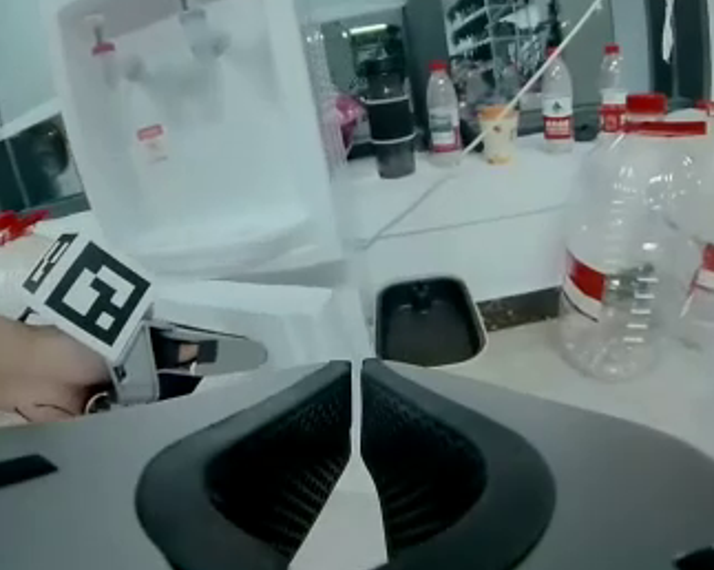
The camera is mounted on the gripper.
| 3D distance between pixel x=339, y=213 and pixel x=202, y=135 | 17.4 cm |
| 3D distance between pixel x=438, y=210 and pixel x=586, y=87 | 81.7 cm |
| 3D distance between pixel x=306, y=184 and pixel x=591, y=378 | 64.6 cm |
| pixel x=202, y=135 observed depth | 31.8 cm |
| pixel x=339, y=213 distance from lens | 34.7 cm |
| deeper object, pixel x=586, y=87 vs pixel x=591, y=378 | pixel x=586, y=87 |
